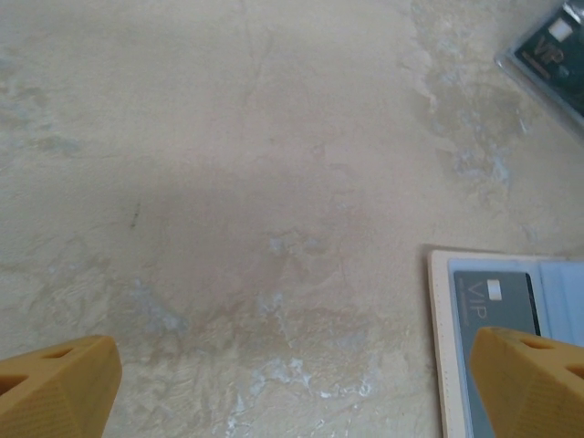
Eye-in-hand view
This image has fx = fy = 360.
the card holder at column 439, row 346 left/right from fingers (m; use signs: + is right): 0.080
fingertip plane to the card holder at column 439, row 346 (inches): 2.8
